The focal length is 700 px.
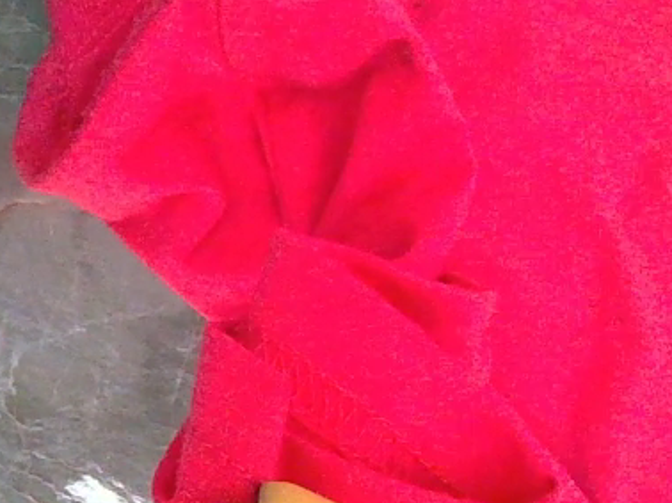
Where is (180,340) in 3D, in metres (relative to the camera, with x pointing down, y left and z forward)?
(0.023, 0.041, 0.181)

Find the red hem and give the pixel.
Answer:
(274, 374)

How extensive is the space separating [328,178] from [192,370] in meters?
0.062

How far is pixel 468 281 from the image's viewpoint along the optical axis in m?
0.178

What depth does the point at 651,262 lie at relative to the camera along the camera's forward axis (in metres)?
0.186

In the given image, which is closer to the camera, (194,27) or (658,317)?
(194,27)

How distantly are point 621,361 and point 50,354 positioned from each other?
5.78 inches

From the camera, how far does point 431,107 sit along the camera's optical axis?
0.165m

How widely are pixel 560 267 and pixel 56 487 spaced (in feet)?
0.471

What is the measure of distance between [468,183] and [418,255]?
2.1 cm

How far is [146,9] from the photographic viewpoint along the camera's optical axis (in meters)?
0.157

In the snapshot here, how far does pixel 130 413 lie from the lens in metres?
0.179

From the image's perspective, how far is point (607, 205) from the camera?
0.605 feet

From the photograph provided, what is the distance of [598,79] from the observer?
0.183 metres

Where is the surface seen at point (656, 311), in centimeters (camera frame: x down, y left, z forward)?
(1.5, -8.0, 18.6)

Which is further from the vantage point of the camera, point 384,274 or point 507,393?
point 507,393

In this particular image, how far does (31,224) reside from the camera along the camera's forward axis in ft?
0.571
